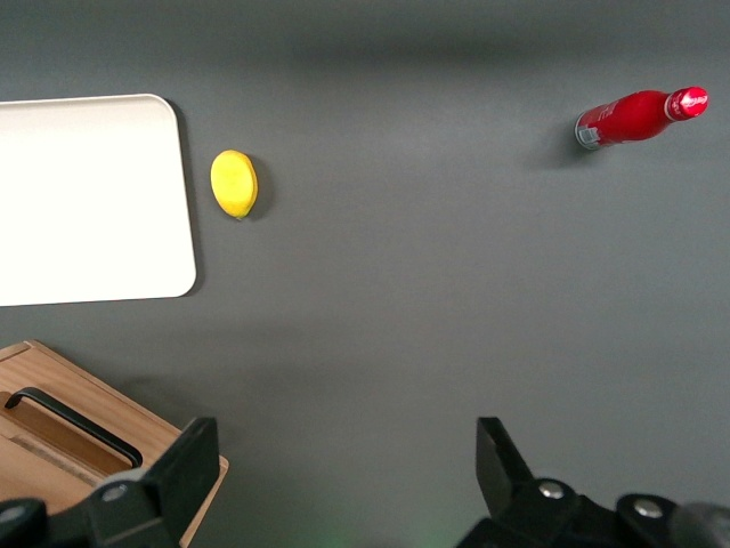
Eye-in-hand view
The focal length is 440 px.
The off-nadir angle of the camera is 11°.
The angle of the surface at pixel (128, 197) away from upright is 89°.
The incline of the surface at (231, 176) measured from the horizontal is 5°.
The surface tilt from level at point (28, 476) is 87°.
